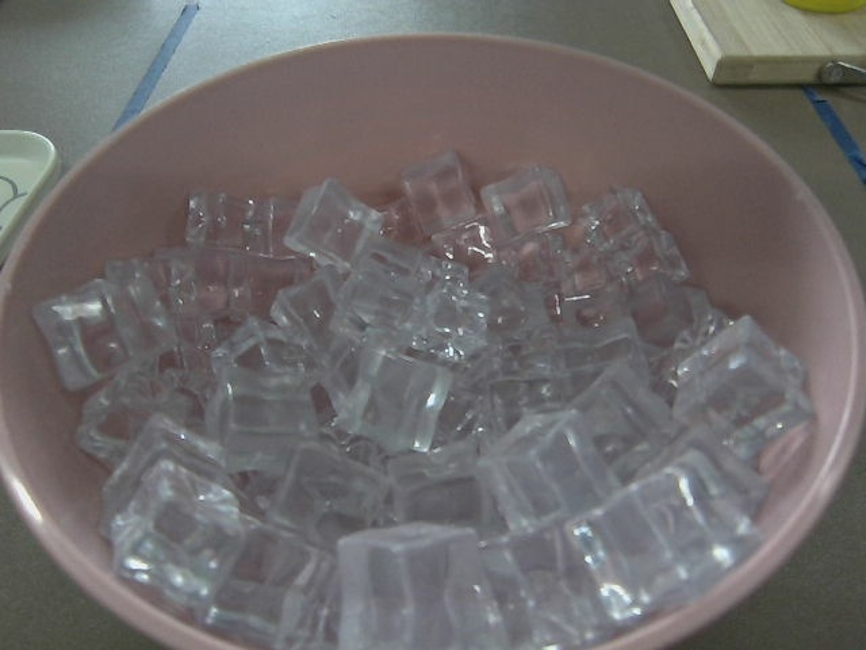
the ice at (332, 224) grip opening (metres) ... 0.024
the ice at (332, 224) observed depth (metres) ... 0.207
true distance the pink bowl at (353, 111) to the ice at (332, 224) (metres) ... 0.044
